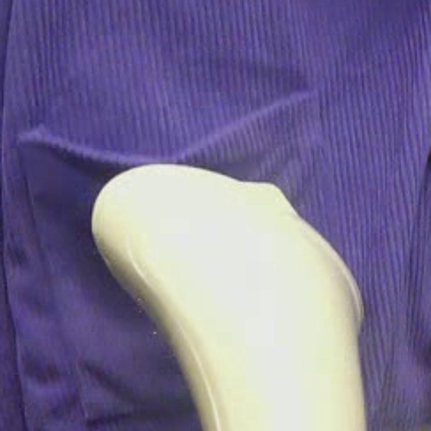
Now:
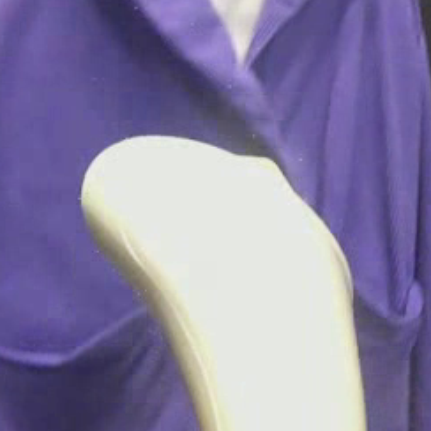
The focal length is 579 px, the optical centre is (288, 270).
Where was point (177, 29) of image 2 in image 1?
out of view
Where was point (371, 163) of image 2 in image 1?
out of view
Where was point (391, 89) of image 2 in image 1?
out of view
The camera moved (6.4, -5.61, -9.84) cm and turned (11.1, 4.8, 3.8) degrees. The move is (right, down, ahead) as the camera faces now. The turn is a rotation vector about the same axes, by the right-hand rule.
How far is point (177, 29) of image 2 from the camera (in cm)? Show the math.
Same point in image 1: out of view, so can't triangulate
Depth ≈ 30.8 cm
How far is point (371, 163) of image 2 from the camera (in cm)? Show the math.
Same point in image 1: out of view, so can't triangulate
Depth ≈ 41.3 cm
